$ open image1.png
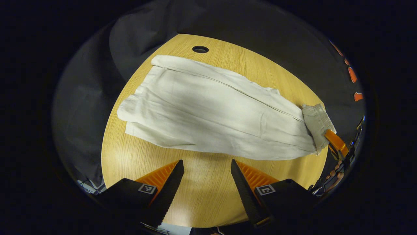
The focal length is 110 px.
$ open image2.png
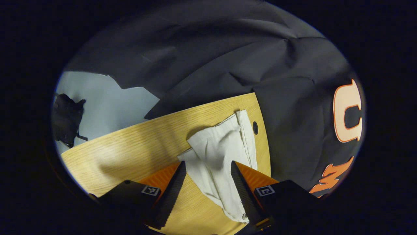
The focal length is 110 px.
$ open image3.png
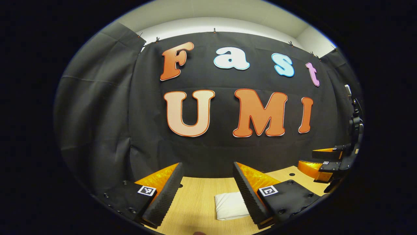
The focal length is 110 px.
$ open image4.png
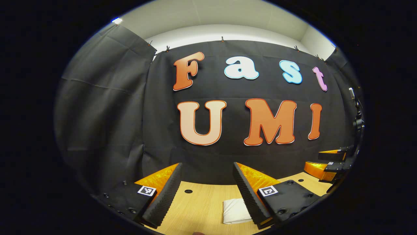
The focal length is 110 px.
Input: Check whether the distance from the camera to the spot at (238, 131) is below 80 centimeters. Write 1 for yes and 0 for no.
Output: 1
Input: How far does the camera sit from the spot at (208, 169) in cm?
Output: 53.6
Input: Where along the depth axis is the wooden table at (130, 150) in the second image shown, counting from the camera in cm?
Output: 9.4
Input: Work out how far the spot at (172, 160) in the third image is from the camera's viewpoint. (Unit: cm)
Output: 56.3
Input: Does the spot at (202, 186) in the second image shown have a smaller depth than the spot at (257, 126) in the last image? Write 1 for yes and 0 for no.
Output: 1
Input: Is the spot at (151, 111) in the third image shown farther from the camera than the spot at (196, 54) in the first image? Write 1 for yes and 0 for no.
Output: 1
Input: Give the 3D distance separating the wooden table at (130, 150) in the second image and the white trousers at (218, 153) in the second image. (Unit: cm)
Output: 14.4
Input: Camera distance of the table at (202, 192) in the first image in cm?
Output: 16.1
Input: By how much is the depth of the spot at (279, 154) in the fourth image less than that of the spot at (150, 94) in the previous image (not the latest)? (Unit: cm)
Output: 9.6
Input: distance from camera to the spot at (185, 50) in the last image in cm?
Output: 56.7
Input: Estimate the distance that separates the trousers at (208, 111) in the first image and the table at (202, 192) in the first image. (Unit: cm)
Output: 18.9
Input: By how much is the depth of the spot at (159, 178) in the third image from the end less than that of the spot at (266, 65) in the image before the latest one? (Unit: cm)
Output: 34.2
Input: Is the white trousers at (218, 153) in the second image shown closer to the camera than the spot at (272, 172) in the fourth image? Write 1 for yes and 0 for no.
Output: 1
